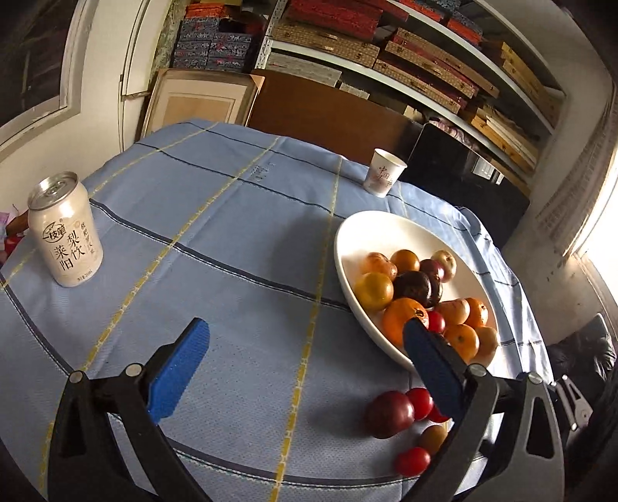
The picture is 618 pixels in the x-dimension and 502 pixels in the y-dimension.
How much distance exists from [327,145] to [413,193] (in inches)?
30.29

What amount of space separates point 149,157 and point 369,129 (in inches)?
43.10

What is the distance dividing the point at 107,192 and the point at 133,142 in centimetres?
130.4

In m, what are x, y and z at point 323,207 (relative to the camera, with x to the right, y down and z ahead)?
(0.026, -0.071, 0.354)

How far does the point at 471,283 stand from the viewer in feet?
0.985

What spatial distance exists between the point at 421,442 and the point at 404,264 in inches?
7.54

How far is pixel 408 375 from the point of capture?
19.2cm

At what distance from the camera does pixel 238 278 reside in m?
0.216

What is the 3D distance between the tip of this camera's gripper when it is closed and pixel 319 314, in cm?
8.8

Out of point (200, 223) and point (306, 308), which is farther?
point (200, 223)

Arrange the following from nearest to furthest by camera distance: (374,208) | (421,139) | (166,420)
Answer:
(166,420) < (374,208) < (421,139)

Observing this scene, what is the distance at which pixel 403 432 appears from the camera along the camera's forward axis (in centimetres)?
14.8

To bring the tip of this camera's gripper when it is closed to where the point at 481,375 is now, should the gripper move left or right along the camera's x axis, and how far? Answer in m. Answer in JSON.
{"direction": "right", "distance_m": 0.061}

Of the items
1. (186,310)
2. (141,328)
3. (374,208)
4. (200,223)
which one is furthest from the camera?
(374,208)

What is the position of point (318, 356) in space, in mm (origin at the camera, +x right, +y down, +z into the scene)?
(11, 84, 185)

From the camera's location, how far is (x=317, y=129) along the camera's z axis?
1.116 metres

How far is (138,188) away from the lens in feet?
0.821

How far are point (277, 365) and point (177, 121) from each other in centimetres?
136.2

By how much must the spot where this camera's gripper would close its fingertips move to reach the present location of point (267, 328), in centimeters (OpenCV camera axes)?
(-3.2, 2.6, 5.9)

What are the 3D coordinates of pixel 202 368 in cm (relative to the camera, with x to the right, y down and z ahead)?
(-7.5, 8.3, 14.7)

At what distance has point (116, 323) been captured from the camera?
0.459 ft

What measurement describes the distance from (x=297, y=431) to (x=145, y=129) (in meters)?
1.563

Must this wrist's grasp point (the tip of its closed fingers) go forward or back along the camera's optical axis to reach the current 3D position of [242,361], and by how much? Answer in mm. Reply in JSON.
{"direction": "forward", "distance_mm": 32}

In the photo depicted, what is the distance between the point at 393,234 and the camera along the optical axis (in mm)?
331

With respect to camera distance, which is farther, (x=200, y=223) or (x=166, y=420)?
(x=200, y=223)

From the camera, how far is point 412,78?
88.5 cm

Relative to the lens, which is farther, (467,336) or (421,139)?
(421,139)
